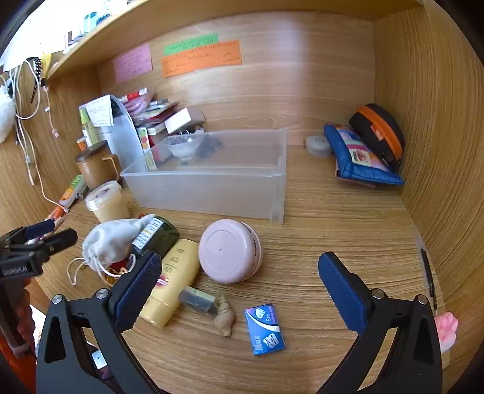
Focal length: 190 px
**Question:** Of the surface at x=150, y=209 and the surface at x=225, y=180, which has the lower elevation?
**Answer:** the surface at x=150, y=209

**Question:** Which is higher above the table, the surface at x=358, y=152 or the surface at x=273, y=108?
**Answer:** the surface at x=273, y=108

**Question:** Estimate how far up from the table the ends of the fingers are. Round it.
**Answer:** 3 inches

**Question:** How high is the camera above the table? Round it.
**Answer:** 7 inches

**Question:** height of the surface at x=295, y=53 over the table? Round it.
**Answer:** 9 inches

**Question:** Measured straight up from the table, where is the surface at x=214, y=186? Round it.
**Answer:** 2 inches

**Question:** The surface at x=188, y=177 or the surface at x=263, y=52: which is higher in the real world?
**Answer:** the surface at x=263, y=52

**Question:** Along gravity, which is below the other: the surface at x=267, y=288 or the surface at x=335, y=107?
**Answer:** the surface at x=267, y=288

